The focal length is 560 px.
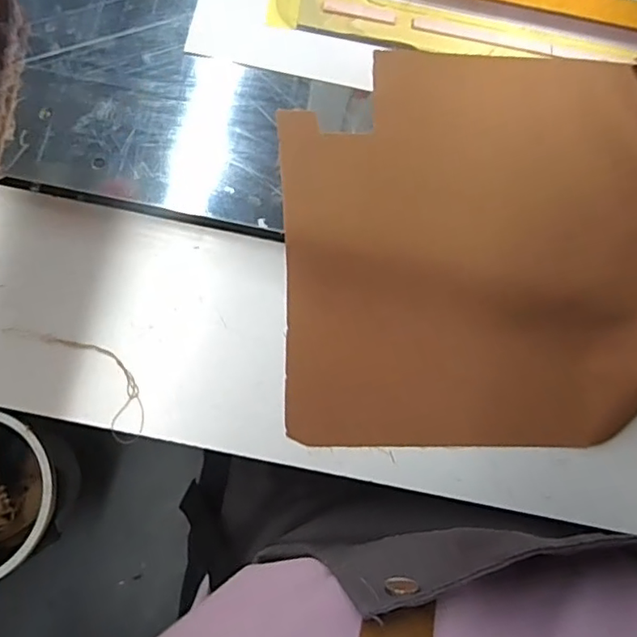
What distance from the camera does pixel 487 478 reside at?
38.2 cm

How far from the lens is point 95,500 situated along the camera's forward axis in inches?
44.20

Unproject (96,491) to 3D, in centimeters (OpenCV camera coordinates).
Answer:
(-44.8, 34.2, 112.5)

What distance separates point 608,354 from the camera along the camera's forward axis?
39.2 centimetres

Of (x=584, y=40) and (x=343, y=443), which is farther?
(x=584, y=40)

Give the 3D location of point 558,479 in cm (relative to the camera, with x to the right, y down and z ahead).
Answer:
(15.9, 10.6, 38.7)

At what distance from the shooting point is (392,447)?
0.383 m

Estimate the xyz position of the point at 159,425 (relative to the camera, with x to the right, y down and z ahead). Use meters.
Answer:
(-0.107, 0.069, 0.371)

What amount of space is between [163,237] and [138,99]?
0.103 meters

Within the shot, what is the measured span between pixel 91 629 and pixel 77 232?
0.999 m

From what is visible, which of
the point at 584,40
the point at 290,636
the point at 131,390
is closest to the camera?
the point at 290,636

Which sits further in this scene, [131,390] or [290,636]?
[131,390]

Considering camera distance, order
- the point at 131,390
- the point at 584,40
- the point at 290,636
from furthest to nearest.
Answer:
the point at 584,40 > the point at 131,390 > the point at 290,636

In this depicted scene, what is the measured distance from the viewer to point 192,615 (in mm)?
271

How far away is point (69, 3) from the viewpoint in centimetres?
39.7

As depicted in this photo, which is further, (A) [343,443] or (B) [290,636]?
(A) [343,443]

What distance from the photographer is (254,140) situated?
395 mm

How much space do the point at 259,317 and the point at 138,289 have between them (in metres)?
0.087

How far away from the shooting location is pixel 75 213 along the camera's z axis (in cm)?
39.3

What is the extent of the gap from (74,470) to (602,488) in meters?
1.010

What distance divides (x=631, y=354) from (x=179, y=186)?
0.331 meters

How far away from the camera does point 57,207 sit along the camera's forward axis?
39.2cm

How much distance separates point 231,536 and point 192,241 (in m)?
0.242
